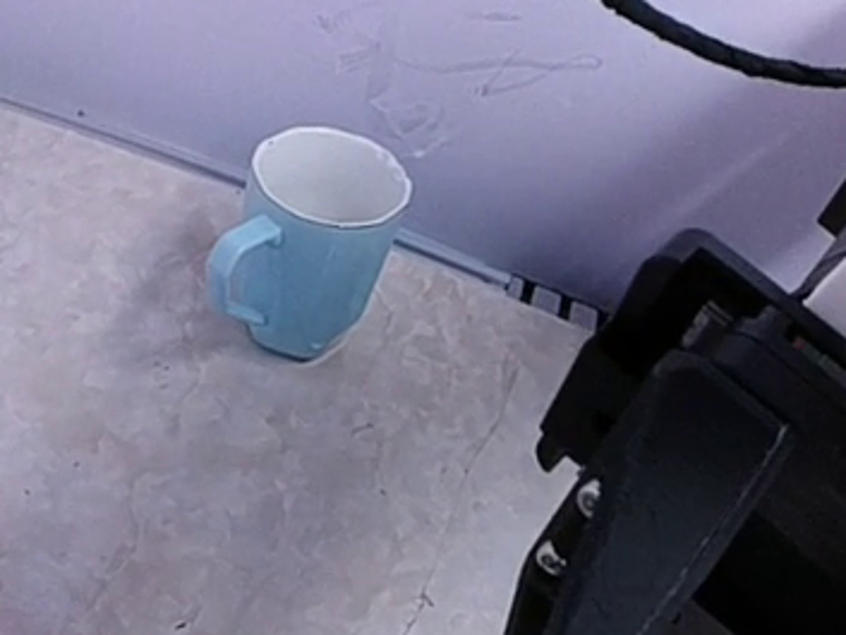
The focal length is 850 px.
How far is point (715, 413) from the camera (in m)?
0.11
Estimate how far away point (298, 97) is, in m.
0.58
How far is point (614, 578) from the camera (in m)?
0.10
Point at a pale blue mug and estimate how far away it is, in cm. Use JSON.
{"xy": [293, 274], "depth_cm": 40.6}
